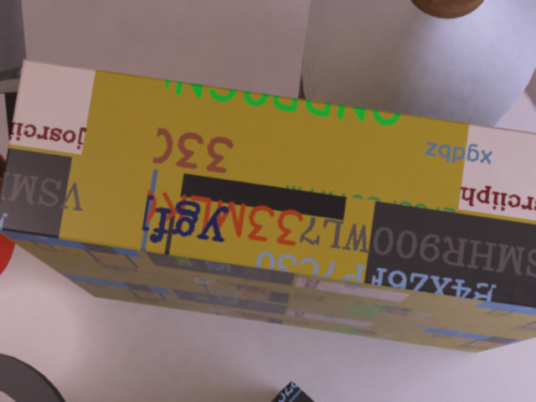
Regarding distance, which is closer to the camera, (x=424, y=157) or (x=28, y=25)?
(x=424, y=157)

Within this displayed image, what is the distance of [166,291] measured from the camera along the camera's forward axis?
63.5 centimetres

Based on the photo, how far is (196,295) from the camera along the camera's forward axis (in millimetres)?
629

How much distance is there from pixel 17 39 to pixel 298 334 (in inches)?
9.96

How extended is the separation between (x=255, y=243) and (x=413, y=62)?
8.8 cm

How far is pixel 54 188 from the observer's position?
0.468 metres

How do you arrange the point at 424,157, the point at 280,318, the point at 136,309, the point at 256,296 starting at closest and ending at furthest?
1. the point at 424,157
2. the point at 256,296
3. the point at 280,318
4. the point at 136,309

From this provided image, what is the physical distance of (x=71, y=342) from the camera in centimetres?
74.8

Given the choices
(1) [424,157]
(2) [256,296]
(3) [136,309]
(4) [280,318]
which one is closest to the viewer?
(1) [424,157]

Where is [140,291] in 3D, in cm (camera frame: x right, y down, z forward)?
(-5.9, 4.2, 66.0)

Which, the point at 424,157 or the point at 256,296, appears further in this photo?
the point at 256,296

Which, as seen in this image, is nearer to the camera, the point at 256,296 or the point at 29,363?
the point at 256,296

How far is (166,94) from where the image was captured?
0.472 metres

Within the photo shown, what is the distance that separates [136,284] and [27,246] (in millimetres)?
110

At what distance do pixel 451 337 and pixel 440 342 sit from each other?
0.157 feet

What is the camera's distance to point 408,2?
47.4cm

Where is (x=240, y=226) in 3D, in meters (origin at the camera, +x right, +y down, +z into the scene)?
(-0.009, 0.008, 0.466)

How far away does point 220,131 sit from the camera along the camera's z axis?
1.544 ft

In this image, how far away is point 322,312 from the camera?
622 millimetres

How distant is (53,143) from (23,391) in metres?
0.281

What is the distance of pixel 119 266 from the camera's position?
1.771ft

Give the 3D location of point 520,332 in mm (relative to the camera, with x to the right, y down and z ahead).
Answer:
(101, 52, 569)

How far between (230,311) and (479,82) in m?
0.242
